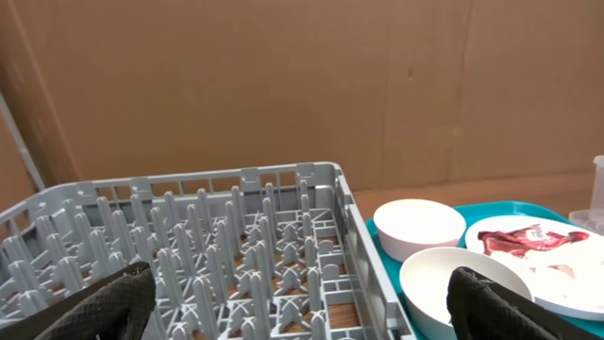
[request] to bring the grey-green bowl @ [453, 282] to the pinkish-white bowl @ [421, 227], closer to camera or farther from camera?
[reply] farther
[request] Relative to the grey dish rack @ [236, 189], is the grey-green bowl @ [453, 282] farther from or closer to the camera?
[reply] closer
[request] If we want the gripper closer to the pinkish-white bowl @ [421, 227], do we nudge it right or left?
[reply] right
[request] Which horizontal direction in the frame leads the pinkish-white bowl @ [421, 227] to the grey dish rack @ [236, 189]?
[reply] left
